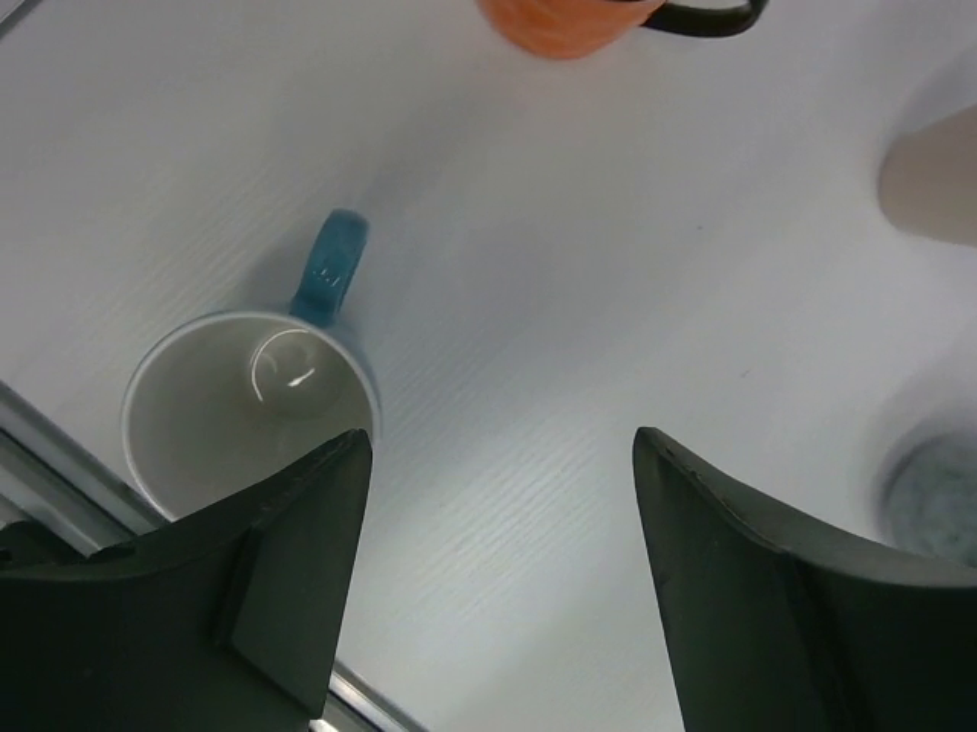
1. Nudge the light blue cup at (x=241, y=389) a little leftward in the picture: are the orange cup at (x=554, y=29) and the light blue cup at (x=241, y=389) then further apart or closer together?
further apart
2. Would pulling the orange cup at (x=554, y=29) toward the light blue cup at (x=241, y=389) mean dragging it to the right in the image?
no
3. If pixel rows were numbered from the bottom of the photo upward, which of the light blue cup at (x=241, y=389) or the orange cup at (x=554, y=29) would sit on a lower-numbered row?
the light blue cup
